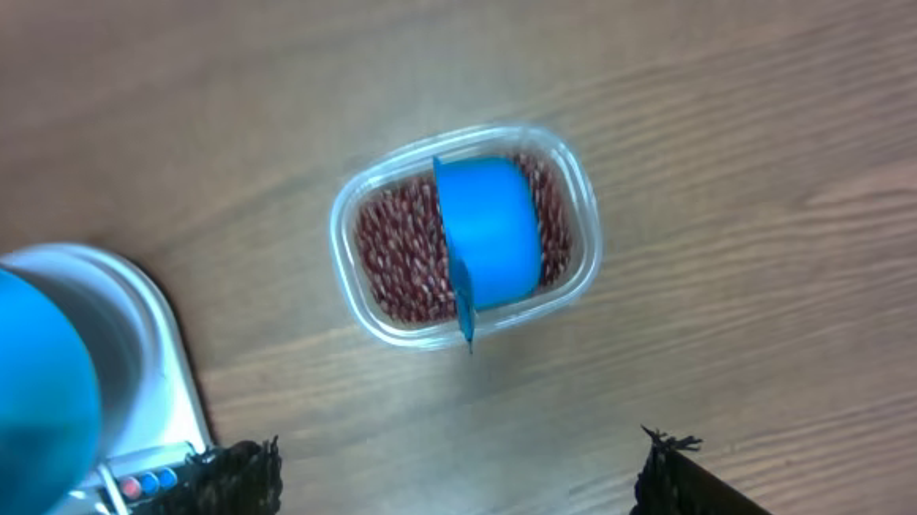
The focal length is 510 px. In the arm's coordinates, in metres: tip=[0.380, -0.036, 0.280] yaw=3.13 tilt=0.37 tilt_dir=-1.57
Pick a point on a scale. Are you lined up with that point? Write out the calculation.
Scale: at (111, 300)
Where the gripper would land: (466, 324)
Gap right in the picture ≈ -0.241 m
Gap up in the picture ≈ 0.005 m
Picture right, in the arm's axes = (cos(yaw), sin(yaw)) = (cos(3.13), sin(3.13)) = (-1.000, 0.012)
Picture up, in the arm's axes = (-sin(yaw), cos(yaw)) = (-0.012, -1.000)
Move = gap right * picture right + gap up * picture up = -0.241 * (-1.000, 0.012) + 0.005 * (-0.012, -1.000) = (0.241, -0.008) m
Goal = tip + move = (0.380, -0.036) + (0.241, -0.008) = (0.621, -0.044) m
Distance to move = sqrt(0.241^2 + (-0.008)^2) = 0.241 m
Lined up (within 0.02 m)? 0.241 >= 0.02, so no
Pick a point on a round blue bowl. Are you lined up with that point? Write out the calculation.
Round blue bowl: at (30, 387)
Where the gripper would land: (466, 324)
Gap right in the picture ≈ -0.305 m
Gap up in the picture ≈ -0.057 m
Picture right, in the arm's axes = (cos(yaw), sin(yaw)) = (cos(3.13), sin(3.13)) = (-1.000, 0.012)
Picture up, in the arm's axes = (-sin(yaw), cos(yaw)) = (-0.012, -1.000)
Move = gap right * picture right + gap up * picture up = -0.305 * (-1.000, 0.012) + (-0.057) * (-0.012, -1.000) = (0.306, 0.053) m
Goal = tip + move = (0.380, -0.036) + (0.306, 0.053) = (0.686, 0.017) m
Distance to move = sqrt(0.306^2 + 0.053^2) = 0.311 m
Lined up (within 0.02 m)? 0.311 >= 0.02, so no
